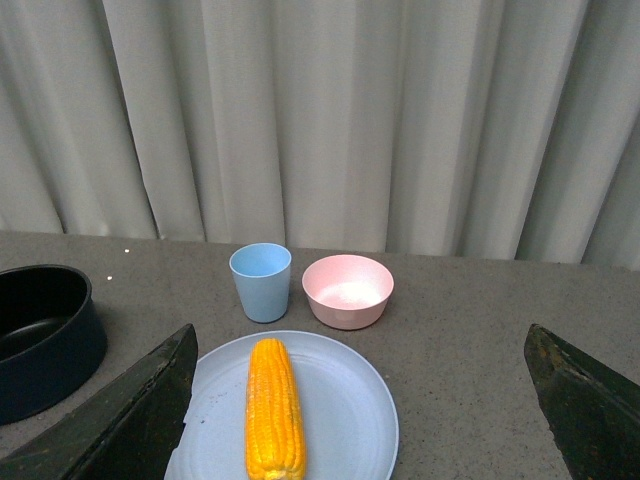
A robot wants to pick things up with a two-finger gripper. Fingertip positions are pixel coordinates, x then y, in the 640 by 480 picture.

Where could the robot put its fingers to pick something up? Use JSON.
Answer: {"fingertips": [[230, 297], [298, 284]]}

